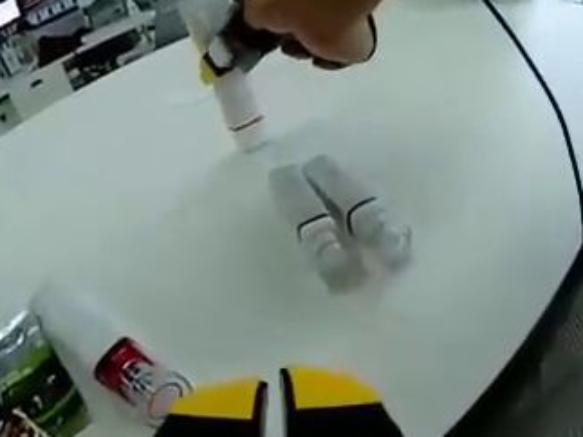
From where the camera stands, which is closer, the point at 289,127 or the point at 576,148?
the point at 576,148

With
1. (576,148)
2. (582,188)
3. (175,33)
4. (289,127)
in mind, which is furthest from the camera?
(175,33)

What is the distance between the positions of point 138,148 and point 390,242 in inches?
15.80

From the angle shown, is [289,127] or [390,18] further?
[390,18]

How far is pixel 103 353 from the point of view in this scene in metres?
0.211

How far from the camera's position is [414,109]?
0.432 metres

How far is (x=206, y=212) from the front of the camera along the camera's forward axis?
0.363 m

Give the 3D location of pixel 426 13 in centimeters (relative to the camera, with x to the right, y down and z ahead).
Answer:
(33.1, -48.5, 77.9)

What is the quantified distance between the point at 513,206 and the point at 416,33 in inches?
20.81

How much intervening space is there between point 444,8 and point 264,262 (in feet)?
2.818

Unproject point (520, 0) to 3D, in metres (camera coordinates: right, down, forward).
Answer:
(0.665, -0.604, 0.810)

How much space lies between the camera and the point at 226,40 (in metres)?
0.280

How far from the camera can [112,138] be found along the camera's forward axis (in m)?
0.574

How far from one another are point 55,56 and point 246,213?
7.520 ft

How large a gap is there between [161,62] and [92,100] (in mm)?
216

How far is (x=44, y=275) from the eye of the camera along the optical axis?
0.341 m

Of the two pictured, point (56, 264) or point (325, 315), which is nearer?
point (325, 315)

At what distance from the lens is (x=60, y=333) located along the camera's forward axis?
23.3 cm

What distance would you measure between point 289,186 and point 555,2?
107.9cm

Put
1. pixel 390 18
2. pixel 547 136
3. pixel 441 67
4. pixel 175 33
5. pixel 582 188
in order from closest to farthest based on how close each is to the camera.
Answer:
pixel 582 188, pixel 547 136, pixel 441 67, pixel 390 18, pixel 175 33

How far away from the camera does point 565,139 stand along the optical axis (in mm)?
323

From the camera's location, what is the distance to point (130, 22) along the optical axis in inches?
88.67

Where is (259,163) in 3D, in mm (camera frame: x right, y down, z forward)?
(-35, -59, 409)
